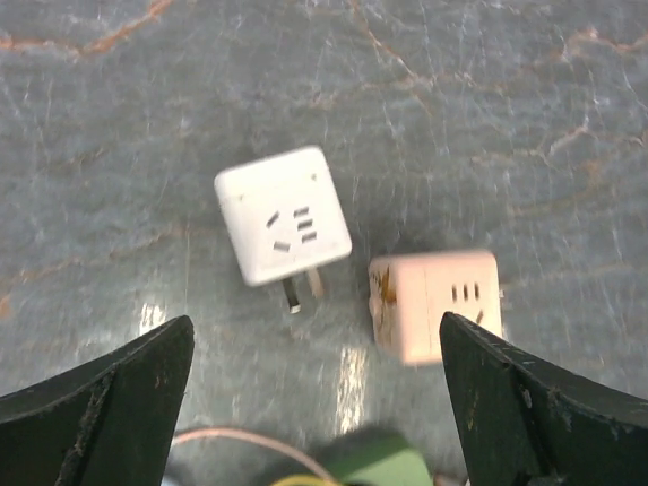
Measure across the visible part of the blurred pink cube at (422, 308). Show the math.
Real size ≈ 7.3 cm
Edges: (370, 312), (500, 303)
Size in pixels = √((500 - 370)² + (312 - 303)²) = 130 px
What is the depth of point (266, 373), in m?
0.272
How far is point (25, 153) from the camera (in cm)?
24.8
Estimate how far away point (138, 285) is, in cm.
25.9
